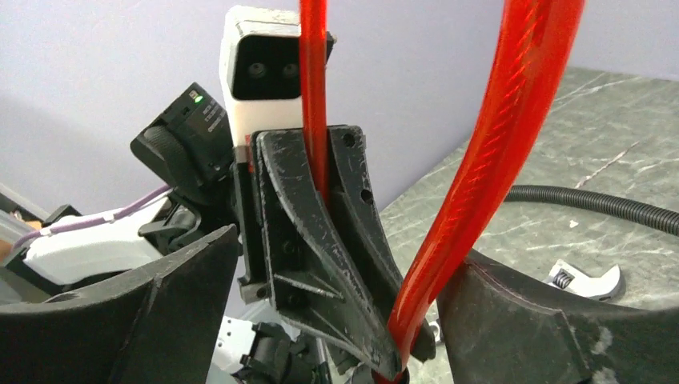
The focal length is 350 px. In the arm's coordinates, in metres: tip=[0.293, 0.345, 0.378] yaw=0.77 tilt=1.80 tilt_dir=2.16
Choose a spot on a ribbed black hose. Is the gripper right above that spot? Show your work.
Ribbed black hose: at (628, 210)
Going straight down, the gripper lands at: (353, 254)
Error right in the image ≈ 0.183 m
Error up in the image ≈ 0.222 m
Image right, in the arm's axes = (cos(yaw), sin(yaw)) = (cos(0.77), sin(0.77)) = (0.718, 0.696)
Image up, in the arm's axes = (-sin(yaw), cos(yaw)) = (-0.696, 0.718)
Move = error right × image right + error up × image up = 0.183 × (0.718, 0.696) + 0.222 × (-0.696, 0.718) = (-0.023, 0.287) m
Goal = tip + move = (0.293, 0.345) + (-0.023, 0.287) = (0.270, 0.632) m
Distance to move = √((-0.023)² + 0.287²) = 0.288 m
Lined up (within 0.02 m)? 0.288 ≥ 0.02, so no
